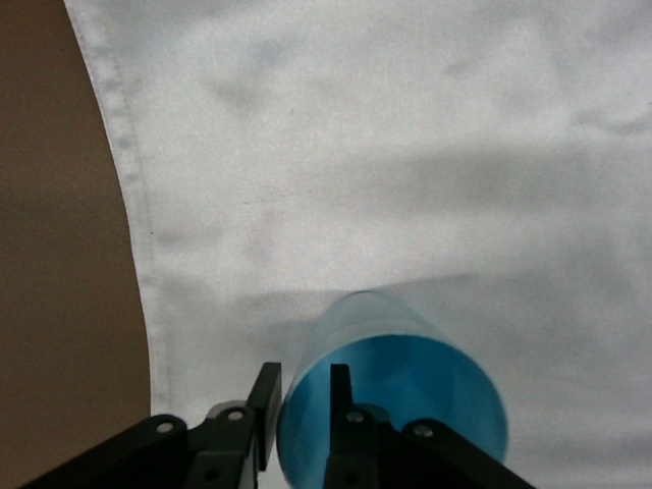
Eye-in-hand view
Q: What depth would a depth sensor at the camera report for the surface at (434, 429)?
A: About 11.0 cm
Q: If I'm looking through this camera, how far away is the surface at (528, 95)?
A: About 19.1 cm
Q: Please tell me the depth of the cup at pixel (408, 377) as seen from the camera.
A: About 19.5 cm
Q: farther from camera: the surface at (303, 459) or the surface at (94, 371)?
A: The surface at (94, 371)
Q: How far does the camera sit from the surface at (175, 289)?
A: About 20.4 cm
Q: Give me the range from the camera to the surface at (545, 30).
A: About 18.6 cm
